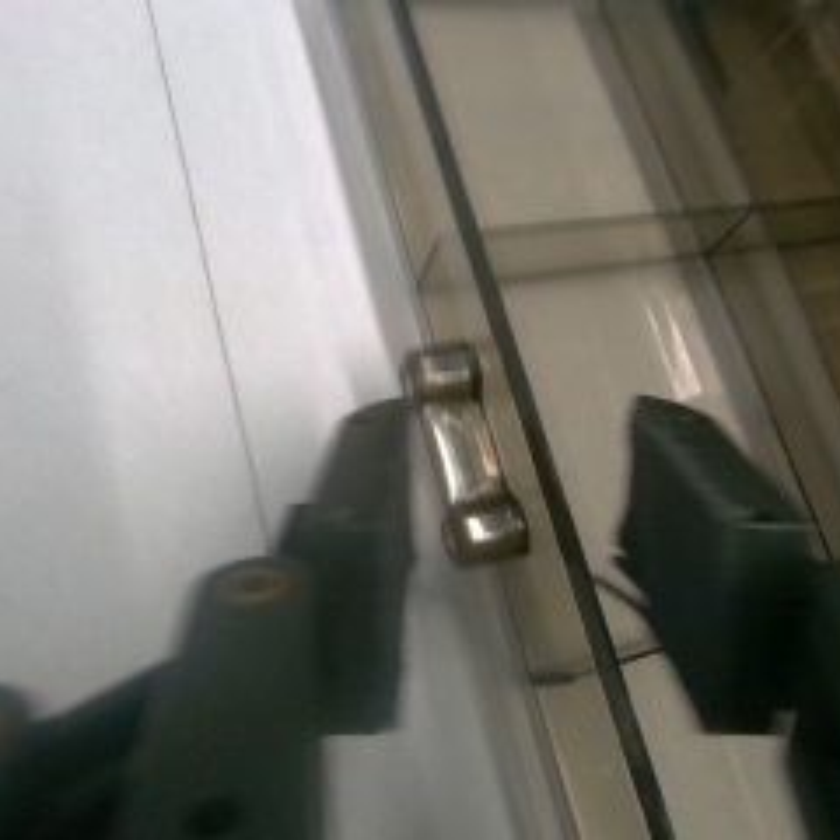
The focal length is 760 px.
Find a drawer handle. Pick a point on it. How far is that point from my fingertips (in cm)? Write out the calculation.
Where the fingertips would meet: at (513, 463), depth: about 11.2 cm
Drawer handle: at (484, 526), depth: about 11.2 cm
Ahead = object depth - fingertip depth = 11.2 - 11.2 = 0.0 cm
Right of the fingertips: about -0.4 cm
Down from the fingertips: about 0.9 cm
Straight-line distance = sqrt(ahead^2 + right^2 + down^2) = sqrt(0.0^2 + (-0.4)^2 + 0.9^2) = 1.0 cm
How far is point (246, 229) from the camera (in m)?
0.14
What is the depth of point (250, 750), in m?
0.05
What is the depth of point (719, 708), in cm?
7.6
